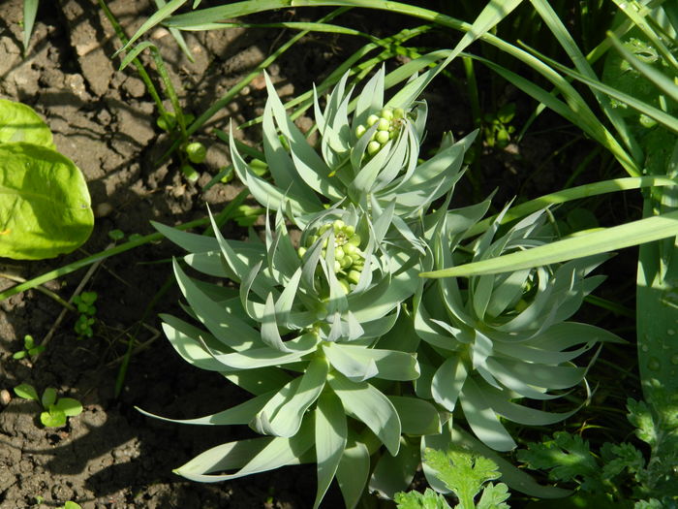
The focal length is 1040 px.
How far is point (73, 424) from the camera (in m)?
0.817
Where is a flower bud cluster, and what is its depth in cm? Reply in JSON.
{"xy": [341, 252], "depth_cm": 62.7}
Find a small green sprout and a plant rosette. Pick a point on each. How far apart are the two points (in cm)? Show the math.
Small green sprout: pixel (50, 405), depth ~ 81.4 cm
Plant rosette: pixel (370, 310), depth ~ 65.9 cm
Offset in the image plane ~ 25.9 cm
Depth offset = 81.4 - 65.9 = 15.5 cm
Total distance = sqrt(offset in the image plane**2 + depth offset**2) = sqrt(25.9**2 + 15.5**2) = 30.2 cm
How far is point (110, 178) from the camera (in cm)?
89.2
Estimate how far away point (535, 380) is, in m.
0.676
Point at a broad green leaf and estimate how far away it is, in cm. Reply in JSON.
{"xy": [248, 457], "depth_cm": 70.9}
